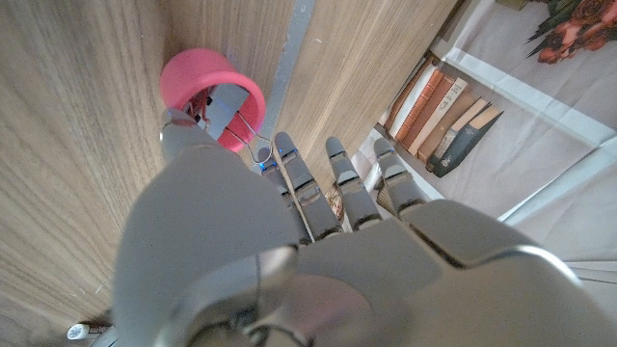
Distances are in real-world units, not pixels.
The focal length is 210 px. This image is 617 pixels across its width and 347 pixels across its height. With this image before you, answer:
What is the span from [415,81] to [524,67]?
0.13m

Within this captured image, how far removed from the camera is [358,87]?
302mm

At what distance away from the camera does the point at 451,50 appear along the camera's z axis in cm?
30.2

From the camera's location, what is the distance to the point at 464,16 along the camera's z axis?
0.935 ft

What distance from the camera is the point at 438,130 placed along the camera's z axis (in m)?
0.34

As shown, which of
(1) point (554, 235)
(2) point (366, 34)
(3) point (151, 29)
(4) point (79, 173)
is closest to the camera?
(3) point (151, 29)

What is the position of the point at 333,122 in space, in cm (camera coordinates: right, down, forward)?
(4.5, -8.0, 33.4)

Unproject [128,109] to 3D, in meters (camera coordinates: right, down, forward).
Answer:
(-0.124, -0.045, 0.152)

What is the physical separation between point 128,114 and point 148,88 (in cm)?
2.4

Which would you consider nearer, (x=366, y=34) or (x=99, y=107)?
(x=99, y=107)

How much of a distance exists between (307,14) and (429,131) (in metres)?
0.28

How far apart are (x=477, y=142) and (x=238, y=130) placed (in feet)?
1.09

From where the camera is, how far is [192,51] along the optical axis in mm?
143

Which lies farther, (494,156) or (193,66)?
(494,156)

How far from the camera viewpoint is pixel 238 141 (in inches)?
6.90

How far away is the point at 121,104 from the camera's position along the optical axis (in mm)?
148

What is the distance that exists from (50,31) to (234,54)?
97 millimetres

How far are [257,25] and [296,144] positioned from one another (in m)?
0.17

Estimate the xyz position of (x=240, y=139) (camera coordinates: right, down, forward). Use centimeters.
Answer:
(-5.2, -3.0, 17.5)

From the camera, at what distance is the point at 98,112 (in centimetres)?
14.3

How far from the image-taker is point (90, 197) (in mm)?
185

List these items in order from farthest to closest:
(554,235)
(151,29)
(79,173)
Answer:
(554,235)
(79,173)
(151,29)

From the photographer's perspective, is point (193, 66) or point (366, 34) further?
point (366, 34)
